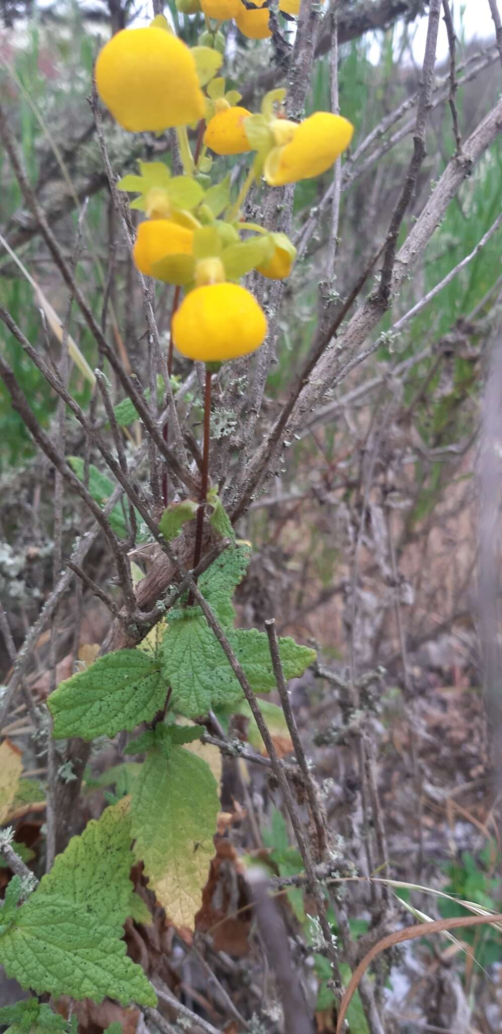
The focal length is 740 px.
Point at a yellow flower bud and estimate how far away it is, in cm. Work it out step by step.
Location: (149, 81)
Edge pixels: (107, 42), (195, 121)
Apparent size = √((195 - 107)² + (121 - 42)²) = 118 px
Real size ≈ 2.5 cm
Depth = focal length × real size / apparent size = 740 × 2.5 / 118 = 15.7 cm
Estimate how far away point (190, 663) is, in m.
0.218
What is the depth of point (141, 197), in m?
0.179
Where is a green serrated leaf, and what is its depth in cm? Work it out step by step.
Location: (175, 829)
Edge pixels: (172, 746), (179, 924)
Apparent size = √((179 - 172)² + (924 - 746)²) = 178 px
Real size ≈ 5.9 cm
Depth = focal length × real size / apparent size = 740 × 5.9 / 178 = 24.5 cm
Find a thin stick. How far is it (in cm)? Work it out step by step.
Location: (295, 737)
Edge pixels: (267, 621), (320, 857)
Apparent size = √((320 - 267)² + (857 - 621)²) = 242 px
Real size ≈ 7.6 cm
Depth = focal length × real size / apparent size = 740 × 7.6 / 242 = 23.2 cm
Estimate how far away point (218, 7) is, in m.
0.204
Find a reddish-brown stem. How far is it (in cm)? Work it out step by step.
Location: (203, 479)
Edge pixels: (190, 605), (209, 371)
Apparent size = √((209 - 190)² + (605 - 371)²) = 235 px
Real size ≈ 6.6 cm
Depth = focal length × real size / apparent size = 740 × 6.6 / 235 = 20.8 cm
